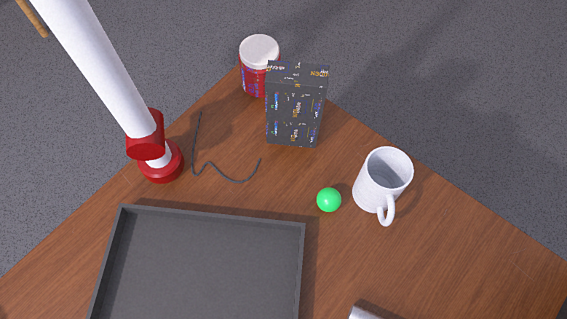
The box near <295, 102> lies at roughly 58.4 cm from the camera.
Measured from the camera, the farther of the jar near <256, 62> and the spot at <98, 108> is the spot at <98, 108>.
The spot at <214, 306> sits 58.5 cm from the camera.
